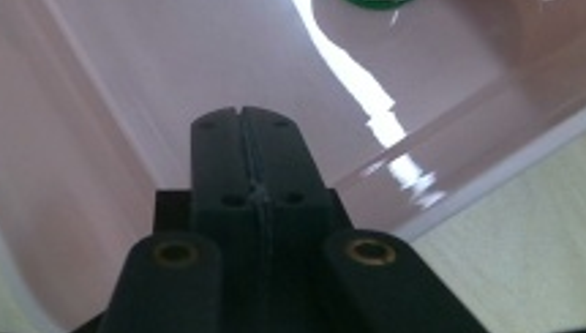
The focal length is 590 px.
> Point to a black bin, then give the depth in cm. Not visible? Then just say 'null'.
null
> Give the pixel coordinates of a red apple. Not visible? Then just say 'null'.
null
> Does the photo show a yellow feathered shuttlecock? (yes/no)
No.
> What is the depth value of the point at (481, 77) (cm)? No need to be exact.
22 cm.
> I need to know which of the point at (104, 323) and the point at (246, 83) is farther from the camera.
The point at (246, 83).
